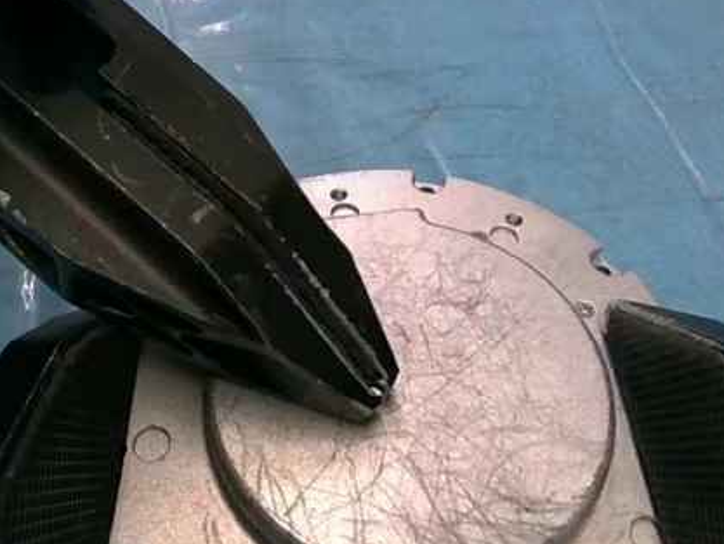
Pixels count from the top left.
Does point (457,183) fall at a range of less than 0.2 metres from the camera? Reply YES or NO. YES
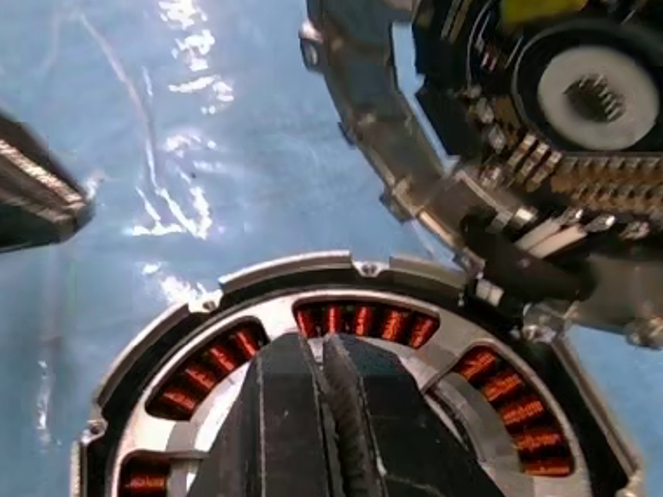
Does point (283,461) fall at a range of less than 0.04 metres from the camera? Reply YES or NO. NO
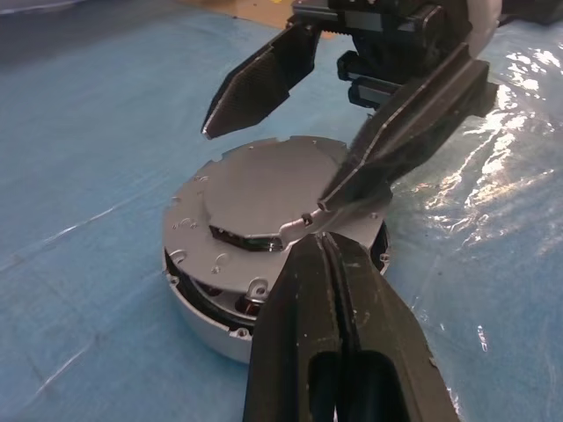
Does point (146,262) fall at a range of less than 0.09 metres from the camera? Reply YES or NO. NO
